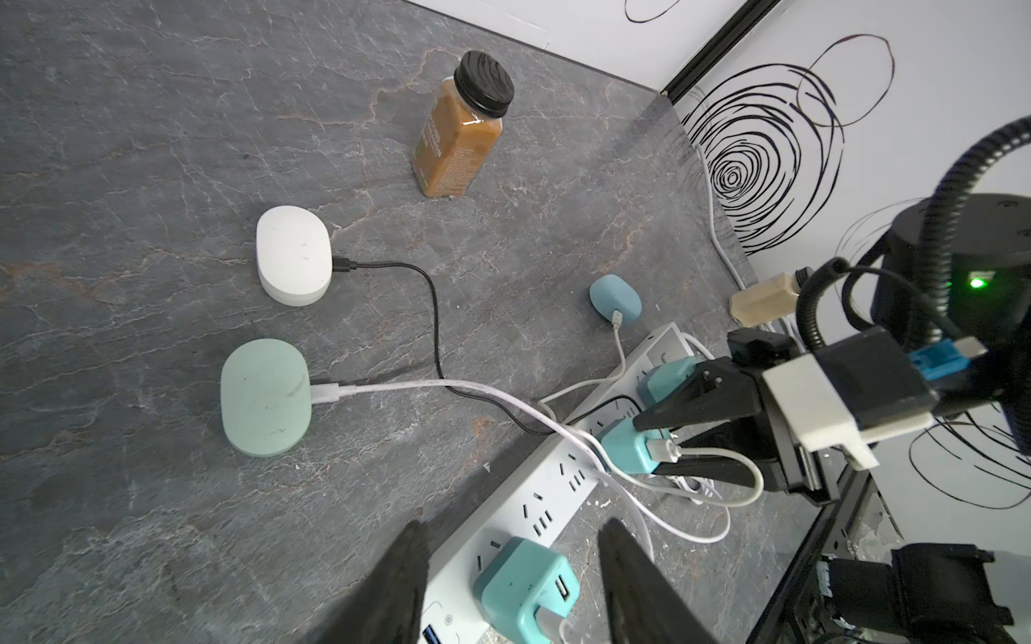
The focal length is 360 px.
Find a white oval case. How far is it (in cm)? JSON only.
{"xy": [293, 253], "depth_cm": 22.1}
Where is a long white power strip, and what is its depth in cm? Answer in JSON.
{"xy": [535, 495], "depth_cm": 25.2}
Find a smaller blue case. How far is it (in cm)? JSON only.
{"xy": [614, 298], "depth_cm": 38.7}
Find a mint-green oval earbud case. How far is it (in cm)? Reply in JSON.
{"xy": [264, 395], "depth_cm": 19.2}
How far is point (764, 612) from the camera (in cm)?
38.2
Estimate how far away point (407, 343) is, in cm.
27.0
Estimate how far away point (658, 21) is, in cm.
59.9
